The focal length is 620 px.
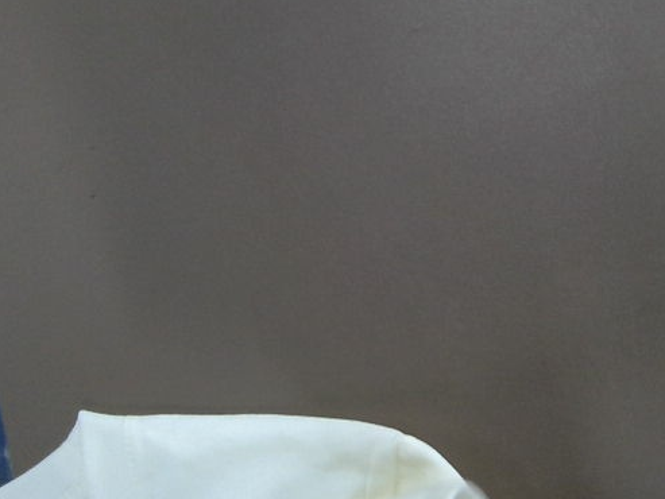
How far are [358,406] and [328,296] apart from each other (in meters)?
0.043

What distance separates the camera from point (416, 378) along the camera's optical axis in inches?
9.09

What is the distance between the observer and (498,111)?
9.02 inches

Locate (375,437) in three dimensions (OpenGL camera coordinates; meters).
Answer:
(0.016, -0.068, -0.224)

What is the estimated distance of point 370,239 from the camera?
24.0cm

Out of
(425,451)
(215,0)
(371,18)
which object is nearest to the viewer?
(425,451)

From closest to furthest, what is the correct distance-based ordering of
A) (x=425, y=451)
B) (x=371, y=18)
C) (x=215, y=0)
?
(x=425, y=451), (x=371, y=18), (x=215, y=0)

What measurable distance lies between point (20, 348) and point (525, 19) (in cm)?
25.0

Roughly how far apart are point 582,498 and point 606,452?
0.018m

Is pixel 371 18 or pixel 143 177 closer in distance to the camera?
pixel 371 18

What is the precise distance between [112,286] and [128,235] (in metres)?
0.023

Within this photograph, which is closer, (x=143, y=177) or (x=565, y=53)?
(x=565, y=53)

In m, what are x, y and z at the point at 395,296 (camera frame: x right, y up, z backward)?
(0.024, -0.018, -0.235)

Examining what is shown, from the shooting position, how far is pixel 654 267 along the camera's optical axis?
0.689 ft

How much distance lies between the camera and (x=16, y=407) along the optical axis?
27.9 cm

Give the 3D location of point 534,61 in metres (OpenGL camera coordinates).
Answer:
(0.075, 0.070, -0.227)

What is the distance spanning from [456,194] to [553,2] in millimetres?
80

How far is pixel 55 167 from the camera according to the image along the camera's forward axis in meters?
0.282

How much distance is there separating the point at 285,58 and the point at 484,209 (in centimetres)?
10.2

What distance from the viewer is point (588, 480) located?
211 mm

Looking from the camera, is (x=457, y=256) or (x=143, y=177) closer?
(x=457, y=256)

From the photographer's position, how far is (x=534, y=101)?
0.226 metres

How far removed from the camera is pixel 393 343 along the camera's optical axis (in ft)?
0.768
